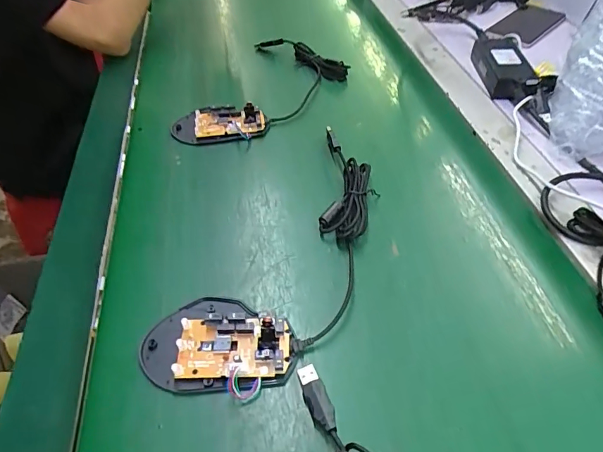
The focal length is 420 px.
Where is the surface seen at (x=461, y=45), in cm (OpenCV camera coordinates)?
(25.5, -28.9, 66.9)

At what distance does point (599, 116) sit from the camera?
0.429 meters

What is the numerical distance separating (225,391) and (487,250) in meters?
0.250

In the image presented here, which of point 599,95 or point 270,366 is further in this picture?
point 599,95

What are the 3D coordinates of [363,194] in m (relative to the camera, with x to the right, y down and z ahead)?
(0.059, -0.030, 0.398)

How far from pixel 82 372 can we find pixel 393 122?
52.3 cm

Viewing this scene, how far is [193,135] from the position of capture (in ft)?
1.612

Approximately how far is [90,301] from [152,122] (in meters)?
0.264

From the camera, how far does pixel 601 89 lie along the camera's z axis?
16.67 inches

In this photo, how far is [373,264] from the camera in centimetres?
36.5

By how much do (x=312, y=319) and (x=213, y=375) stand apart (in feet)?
0.277

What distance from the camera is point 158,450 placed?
26.6 centimetres

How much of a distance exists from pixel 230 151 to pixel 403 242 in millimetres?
226

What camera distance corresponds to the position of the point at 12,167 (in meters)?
0.818

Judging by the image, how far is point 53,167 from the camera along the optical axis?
32.51 inches

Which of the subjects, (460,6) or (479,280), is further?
(460,6)

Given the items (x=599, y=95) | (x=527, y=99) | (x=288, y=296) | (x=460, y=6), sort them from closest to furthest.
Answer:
(x=288, y=296) < (x=599, y=95) < (x=527, y=99) < (x=460, y=6)

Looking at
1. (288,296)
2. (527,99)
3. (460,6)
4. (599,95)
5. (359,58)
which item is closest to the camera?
(288,296)

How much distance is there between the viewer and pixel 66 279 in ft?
1.114

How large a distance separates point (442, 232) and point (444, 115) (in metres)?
0.319

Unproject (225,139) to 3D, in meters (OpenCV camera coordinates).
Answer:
(-0.089, -0.101, 0.485)

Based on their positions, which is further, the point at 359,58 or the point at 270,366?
the point at 359,58

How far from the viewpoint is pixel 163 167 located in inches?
18.27
